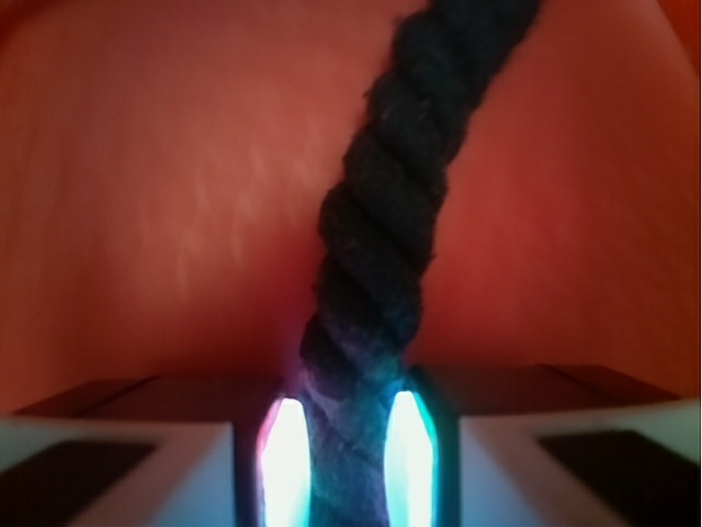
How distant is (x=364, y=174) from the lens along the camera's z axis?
0.069 metres

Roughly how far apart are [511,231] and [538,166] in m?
0.016

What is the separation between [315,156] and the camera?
7.5 cm

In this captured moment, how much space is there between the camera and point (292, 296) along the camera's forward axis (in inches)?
3.03

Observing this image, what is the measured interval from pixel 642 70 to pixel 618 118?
16 mm

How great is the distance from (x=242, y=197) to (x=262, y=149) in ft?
0.035

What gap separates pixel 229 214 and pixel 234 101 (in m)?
0.023

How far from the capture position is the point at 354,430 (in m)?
0.071

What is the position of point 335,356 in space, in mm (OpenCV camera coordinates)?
(0, 17, 71)

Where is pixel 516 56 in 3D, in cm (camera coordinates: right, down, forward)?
(4.1, -4.8, 7.8)

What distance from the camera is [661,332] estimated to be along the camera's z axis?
3.47 inches

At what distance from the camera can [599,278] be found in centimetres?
8.4

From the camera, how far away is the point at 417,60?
0.225 feet

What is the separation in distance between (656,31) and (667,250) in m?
0.059

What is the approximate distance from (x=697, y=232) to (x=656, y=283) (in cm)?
2.0

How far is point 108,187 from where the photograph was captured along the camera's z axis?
7.1 centimetres

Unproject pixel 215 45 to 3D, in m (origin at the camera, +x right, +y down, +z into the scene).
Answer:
(-0.024, -0.046, 0.072)

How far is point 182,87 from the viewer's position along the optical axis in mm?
72
